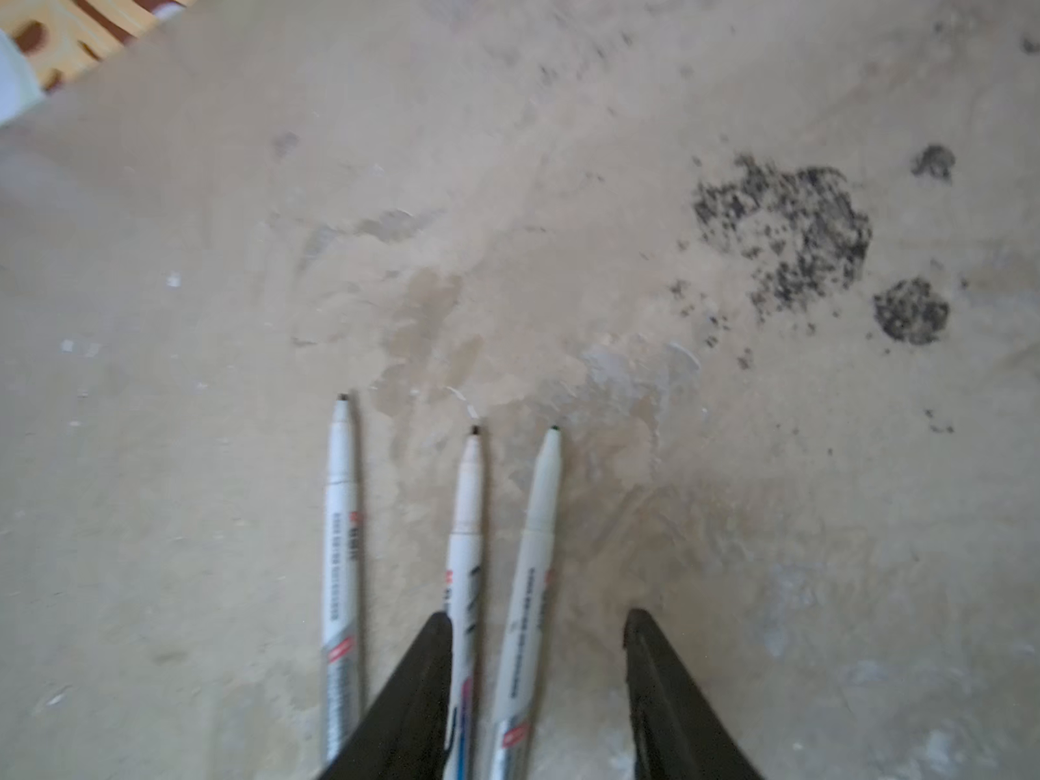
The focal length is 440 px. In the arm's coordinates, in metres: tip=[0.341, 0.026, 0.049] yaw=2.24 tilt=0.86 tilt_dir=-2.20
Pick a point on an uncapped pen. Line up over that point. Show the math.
Uncapped pen: pixel (535, 533)
Where the gripper would land: (567, 616)
Offset right in the image ≈ -0.009 m
Offset up in the image ≈ 0.021 m
Image right, in the arm's axes = (cos(yaw), sin(yaw)) = (cos(2.24), sin(2.24)) = (-0.620, 0.784)
Image up, in the arm's axes = (-sin(yaw), cos(yaw)) = (-0.784, -0.620)
Move = offset right × image right + offset up × image up = -0.009 × (-0.620, 0.784) + 0.021 × (-0.784, -0.620) = (-0.011, -0.020) m
Target = tip + move = (0.341, 0.026) + (-0.011, -0.020) = (0.330, 0.006) m
Length of the move = √((-0.011)² + (-0.020)²) = 0.023 m
Lined up already (within 0.02 m)? 0.023 ≥ 0.02, so no
